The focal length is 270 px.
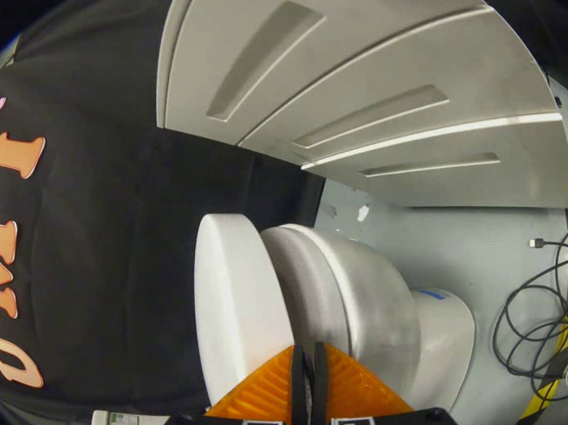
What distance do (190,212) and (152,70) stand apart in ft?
2.094

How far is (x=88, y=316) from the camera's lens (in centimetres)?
69.0

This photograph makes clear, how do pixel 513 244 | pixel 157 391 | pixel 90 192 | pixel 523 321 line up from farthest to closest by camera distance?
1. pixel 157 391
2. pixel 90 192
3. pixel 513 244
4. pixel 523 321

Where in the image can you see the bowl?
[349,298]

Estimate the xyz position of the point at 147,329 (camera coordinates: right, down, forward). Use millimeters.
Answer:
(-530, 480, 814)

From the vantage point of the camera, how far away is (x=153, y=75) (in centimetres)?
75.1

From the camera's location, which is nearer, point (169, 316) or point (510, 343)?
point (510, 343)

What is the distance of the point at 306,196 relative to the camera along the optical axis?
1111 mm

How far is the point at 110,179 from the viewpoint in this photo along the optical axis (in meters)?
0.733

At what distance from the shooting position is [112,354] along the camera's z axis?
0.731 metres

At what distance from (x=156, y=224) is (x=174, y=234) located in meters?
0.077

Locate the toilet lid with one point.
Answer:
(231, 306)

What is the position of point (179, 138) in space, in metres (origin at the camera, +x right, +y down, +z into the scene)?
(-0.357, -0.299, 0.835)

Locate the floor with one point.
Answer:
(456,258)

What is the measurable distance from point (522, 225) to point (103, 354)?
135.3cm

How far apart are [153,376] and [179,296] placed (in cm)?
46.8

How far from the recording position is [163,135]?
31.79 inches

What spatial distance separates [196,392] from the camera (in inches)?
35.96

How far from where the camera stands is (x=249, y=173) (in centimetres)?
97.6

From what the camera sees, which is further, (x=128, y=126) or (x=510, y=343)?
(x=128, y=126)
